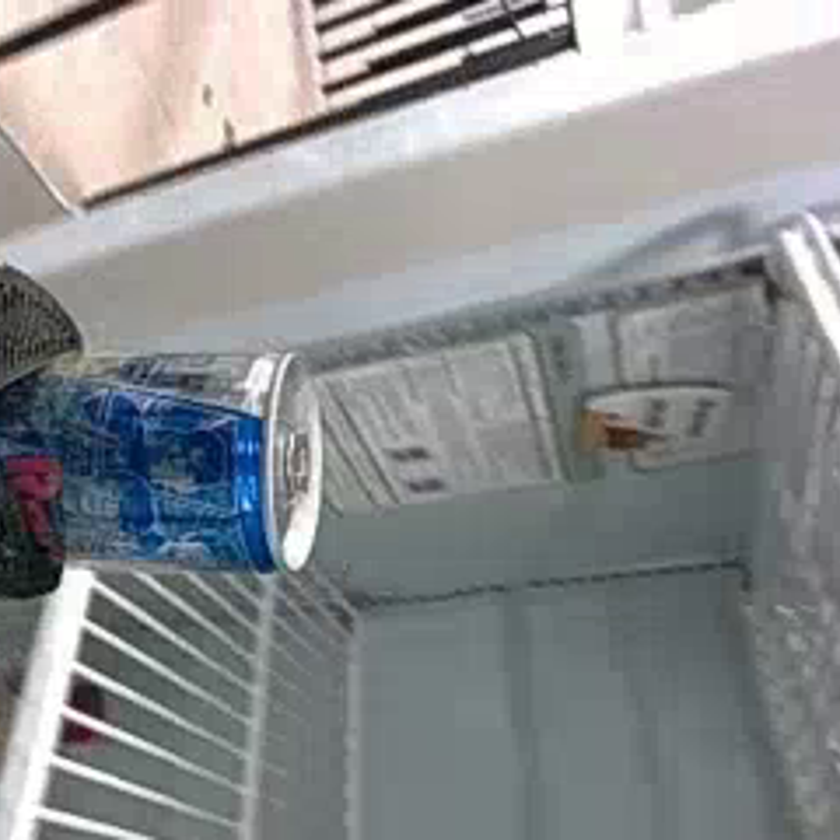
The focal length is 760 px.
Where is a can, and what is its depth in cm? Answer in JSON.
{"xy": [162, 446], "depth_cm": 17.6}
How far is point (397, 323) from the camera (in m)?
0.346
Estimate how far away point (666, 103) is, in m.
0.256
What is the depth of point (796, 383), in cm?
30.5
